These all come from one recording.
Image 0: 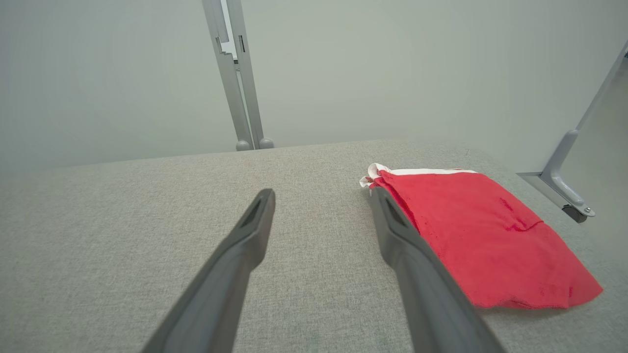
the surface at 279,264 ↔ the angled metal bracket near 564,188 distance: 41.4 inches
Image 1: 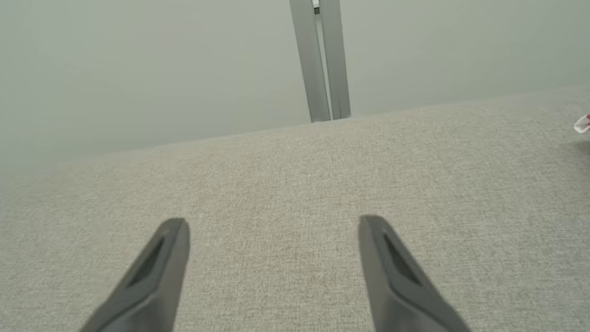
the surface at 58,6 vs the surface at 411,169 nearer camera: The surface at 411,169
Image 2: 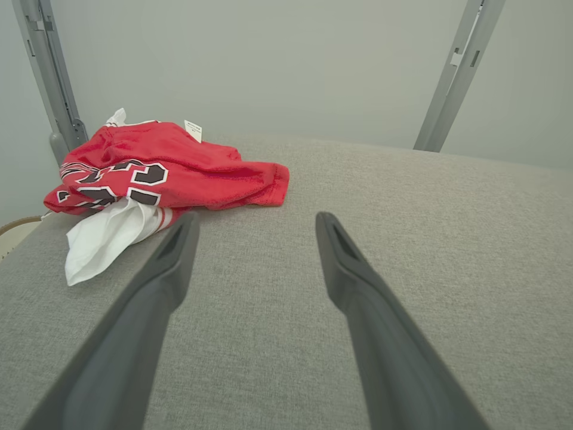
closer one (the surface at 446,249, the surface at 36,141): The surface at 446,249
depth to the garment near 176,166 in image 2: 10.9 inches
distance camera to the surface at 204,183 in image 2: 11.1 inches
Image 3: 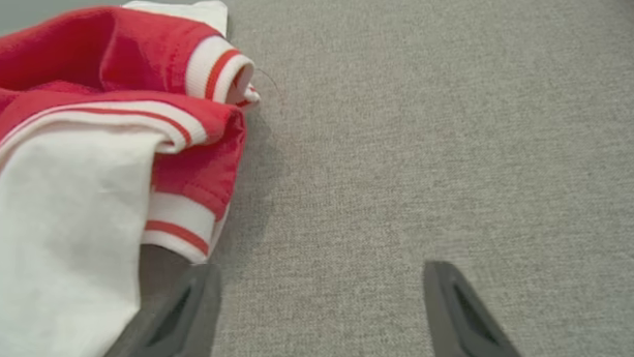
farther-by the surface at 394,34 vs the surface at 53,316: 5.5 inches
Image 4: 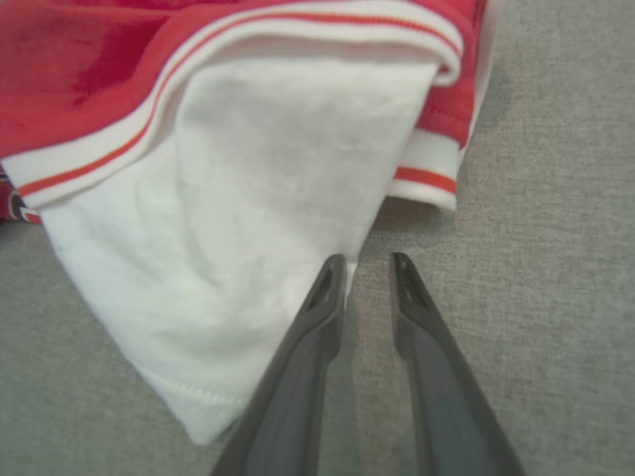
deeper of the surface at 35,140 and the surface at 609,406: The surface at 35,140
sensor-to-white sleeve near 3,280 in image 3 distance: 5.9 inches
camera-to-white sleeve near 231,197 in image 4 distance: 3.6 inches
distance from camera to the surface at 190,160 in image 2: 11.3 inches
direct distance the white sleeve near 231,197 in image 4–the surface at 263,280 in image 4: 1.0 inches
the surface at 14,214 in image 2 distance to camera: 21.8 inches
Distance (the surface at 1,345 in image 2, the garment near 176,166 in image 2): 7.8 inches
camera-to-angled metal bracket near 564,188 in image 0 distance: 31.1 inches
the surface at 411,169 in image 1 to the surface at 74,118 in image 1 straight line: 28.3 inches
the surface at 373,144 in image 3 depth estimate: 8.6 inches
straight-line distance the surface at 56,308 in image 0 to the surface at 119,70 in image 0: 22.3 inches
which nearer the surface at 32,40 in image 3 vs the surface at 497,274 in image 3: The surface at 497,274 in image 3
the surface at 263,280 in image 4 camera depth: 3.7 inches
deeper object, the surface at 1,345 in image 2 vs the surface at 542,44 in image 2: The surface at 542,44 in image 2
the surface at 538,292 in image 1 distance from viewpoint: 9.0 inches
